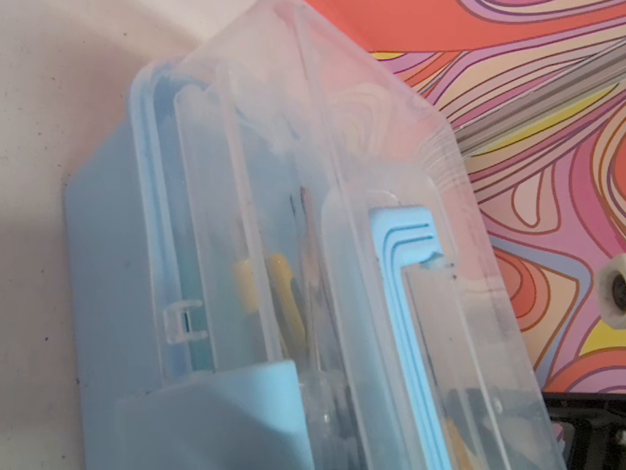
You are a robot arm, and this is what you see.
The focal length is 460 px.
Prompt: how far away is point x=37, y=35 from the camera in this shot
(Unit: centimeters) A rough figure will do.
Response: about 21cm

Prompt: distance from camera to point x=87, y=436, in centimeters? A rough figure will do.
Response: about 16cm

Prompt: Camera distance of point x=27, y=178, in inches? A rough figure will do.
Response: about 7in

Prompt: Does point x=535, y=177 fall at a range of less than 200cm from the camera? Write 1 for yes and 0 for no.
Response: 1

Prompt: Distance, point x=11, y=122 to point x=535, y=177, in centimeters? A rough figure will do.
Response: about 74cm

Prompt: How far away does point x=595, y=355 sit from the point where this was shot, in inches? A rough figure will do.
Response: about 26in

